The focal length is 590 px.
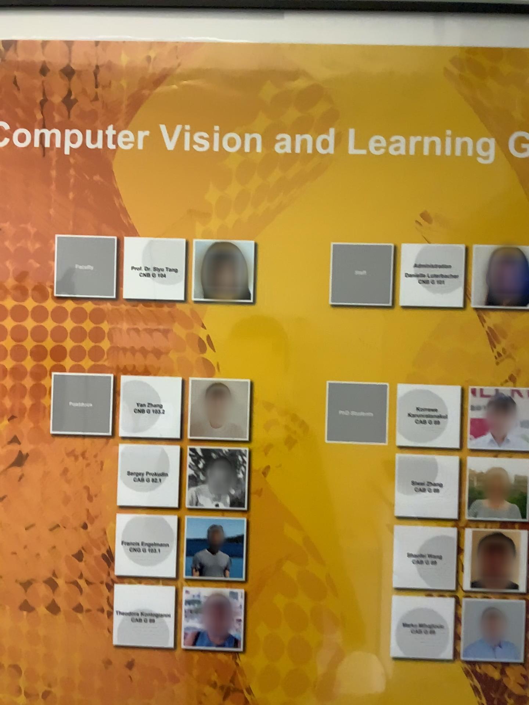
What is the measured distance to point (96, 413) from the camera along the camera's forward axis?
2.38 feet

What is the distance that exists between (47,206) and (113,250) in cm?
10

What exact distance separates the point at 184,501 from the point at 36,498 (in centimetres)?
19

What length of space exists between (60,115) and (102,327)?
268 mm

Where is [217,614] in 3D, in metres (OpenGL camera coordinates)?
(-0.06, -0.33, -0.72)

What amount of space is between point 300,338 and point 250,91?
1.01ft

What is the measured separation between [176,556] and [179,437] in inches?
5.7

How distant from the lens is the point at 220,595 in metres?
0.72

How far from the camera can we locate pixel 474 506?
0.71m

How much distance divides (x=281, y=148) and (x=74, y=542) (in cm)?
55

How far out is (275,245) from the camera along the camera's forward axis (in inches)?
28.3

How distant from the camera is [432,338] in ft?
2.33

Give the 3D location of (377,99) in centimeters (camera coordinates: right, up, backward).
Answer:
(14, 30, -71)

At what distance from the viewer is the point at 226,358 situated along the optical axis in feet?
2.36

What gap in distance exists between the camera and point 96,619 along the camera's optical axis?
0.72 meters

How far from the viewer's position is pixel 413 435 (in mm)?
712

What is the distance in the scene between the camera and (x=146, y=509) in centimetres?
72

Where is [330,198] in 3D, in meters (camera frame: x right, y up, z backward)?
(0.08, 0.18, -0.72)
